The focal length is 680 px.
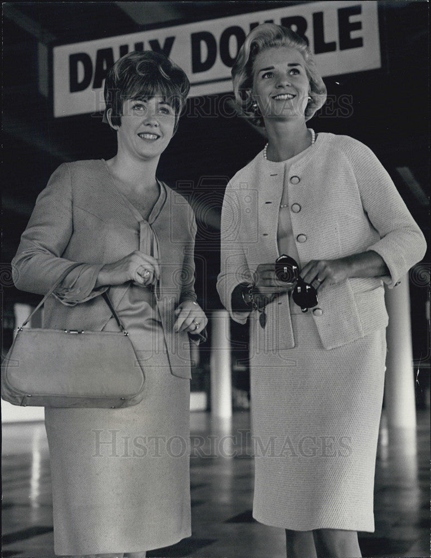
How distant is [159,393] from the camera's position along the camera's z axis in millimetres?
2873

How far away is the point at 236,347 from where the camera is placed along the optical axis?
2.92 meters

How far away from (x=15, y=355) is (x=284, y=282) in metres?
1.12

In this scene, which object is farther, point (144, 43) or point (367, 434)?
point (144, 43)

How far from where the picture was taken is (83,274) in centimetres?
281

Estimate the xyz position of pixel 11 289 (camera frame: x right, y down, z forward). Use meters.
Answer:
(-0.90, 0.05, 2.98)

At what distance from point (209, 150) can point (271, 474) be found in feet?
4.74

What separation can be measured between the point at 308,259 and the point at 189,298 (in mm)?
554

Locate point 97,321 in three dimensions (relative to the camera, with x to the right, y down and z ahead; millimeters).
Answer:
(-491, 176, 2824)

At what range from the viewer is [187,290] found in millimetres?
2955

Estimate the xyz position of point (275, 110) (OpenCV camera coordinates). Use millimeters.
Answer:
(262, -732, 2945)

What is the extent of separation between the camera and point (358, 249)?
2.75m

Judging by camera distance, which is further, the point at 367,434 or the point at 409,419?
the point at 409,419

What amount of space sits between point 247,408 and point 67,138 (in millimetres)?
1468

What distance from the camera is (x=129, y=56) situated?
10.2 feet

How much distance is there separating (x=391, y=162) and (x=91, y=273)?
1393mm

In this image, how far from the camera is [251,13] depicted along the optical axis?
3135 mm

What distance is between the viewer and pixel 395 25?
10.3 feet

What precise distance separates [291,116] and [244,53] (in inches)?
15.2

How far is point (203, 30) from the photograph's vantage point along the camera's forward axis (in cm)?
317
